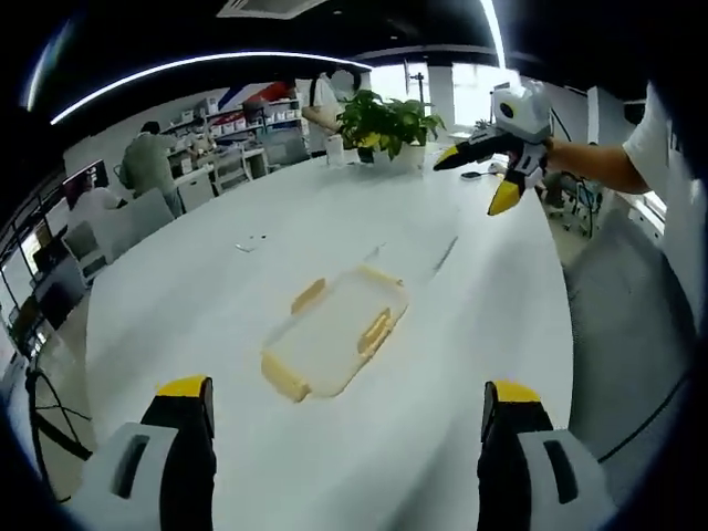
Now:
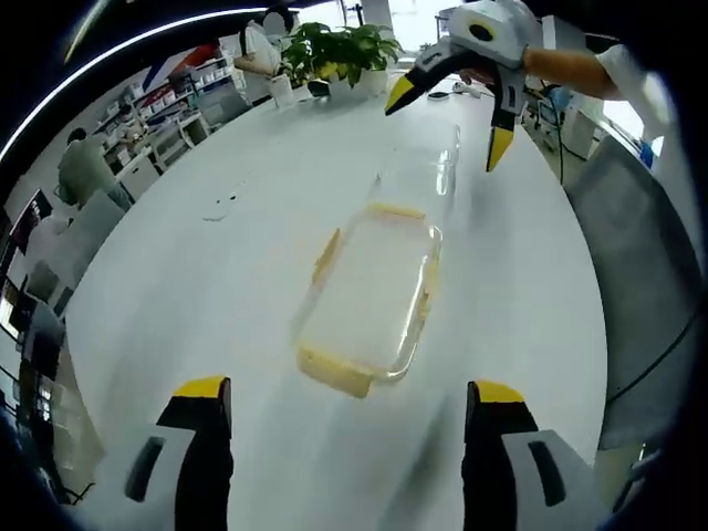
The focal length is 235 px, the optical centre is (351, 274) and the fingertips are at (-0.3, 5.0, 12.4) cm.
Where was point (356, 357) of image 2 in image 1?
[301, 372]
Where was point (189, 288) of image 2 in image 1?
[205, 294]
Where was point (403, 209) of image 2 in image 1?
[383, 275]
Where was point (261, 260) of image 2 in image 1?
[266, 289]
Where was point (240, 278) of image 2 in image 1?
[245, 298]
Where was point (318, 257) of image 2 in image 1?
[299, 294]
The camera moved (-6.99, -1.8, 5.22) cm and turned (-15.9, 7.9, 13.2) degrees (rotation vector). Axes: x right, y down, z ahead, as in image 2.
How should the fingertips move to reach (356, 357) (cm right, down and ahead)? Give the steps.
Same point in image 1: (301, 372)
Lens distortion: small
Without the rotation = (301, 372) rotated by (15.9, -7.9, -13.2) degrees = (287, 316)
Shift in x = 287 − 356 = -69 px
Pixels from centre = 287 − 351 = -64 px
Depth = (focal length × move right − pixels from centre × move ahead) / shift = (235 × (-6.99) − (-64) × 5.22) / (-69) = (-1642.65 − (-334.08)) / (-69) = -1308.57 / (-69) = 19.0 cm
Right of the camera ≈ 0.5 cm
Down from the camera ≈ 7.1 cm
Offset = (right, down, depth) − fingertips = (0.5, 7.1, 19.0) − (-0.3, 5.0, 12.4) = (0.8, 2.1, 6.6) cm
Would the fingertips close on that exact spot? no
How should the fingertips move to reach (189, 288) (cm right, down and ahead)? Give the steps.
Same point in image 1: (205, 294)
Lens distortion: too large to triangulate
Depth by eye ≈ 26.3 cm
Right of the camera ≈ -21.9 cm
Down from the camera ≈ 1.9 cm
Offset = (right, down, depth) − fingertips = (-21.9, 1.9, 26.3) − (-0.3, 5.0, 12.4) = (-21.6, -3.1, 13.9) cm
Would the fingertips close on that exact spot? no
